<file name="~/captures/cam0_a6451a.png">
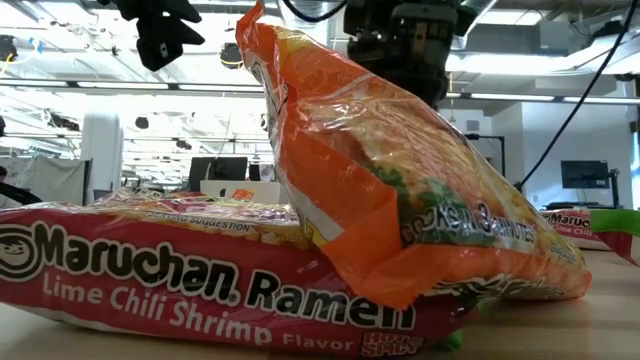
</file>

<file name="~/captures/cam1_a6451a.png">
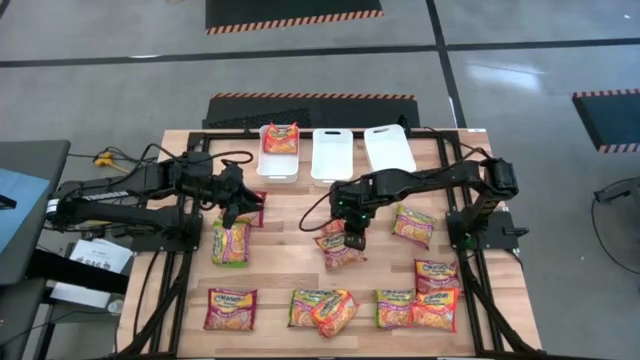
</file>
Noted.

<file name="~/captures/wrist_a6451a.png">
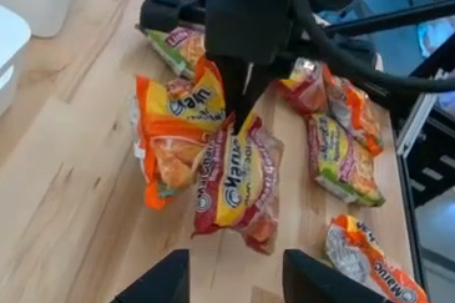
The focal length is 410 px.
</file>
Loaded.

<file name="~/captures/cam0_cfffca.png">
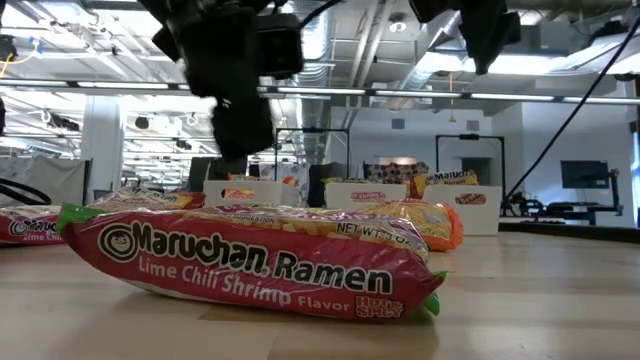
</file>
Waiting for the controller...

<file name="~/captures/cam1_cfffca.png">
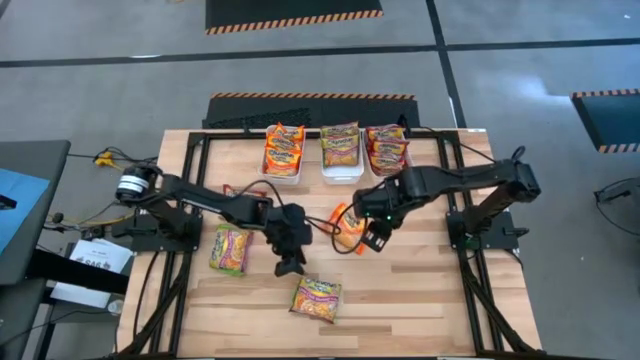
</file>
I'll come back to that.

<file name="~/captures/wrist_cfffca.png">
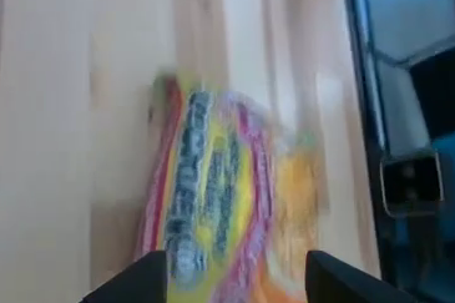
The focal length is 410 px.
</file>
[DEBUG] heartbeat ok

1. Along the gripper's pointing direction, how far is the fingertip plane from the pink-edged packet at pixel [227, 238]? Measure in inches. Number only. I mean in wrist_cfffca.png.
3.1
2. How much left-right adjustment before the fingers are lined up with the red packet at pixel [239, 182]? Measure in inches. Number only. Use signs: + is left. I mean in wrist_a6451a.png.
-0.9
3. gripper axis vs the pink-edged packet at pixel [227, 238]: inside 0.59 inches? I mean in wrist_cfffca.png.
no
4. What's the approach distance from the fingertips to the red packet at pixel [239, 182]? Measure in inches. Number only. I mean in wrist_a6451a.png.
9.3
